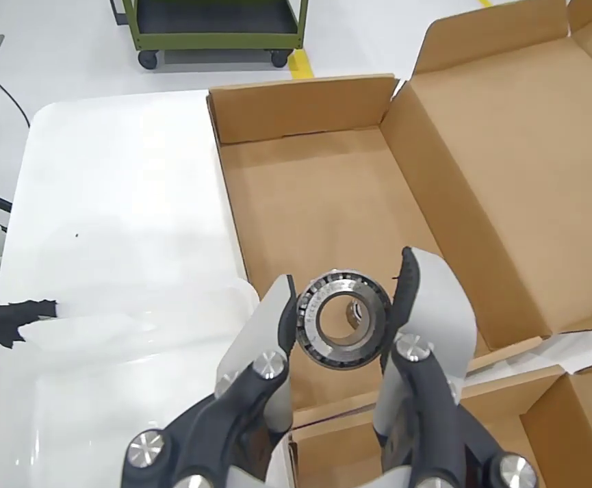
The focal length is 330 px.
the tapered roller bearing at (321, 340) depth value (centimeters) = 12
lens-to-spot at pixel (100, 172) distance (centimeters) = 37
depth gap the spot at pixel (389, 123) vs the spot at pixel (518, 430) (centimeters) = 16
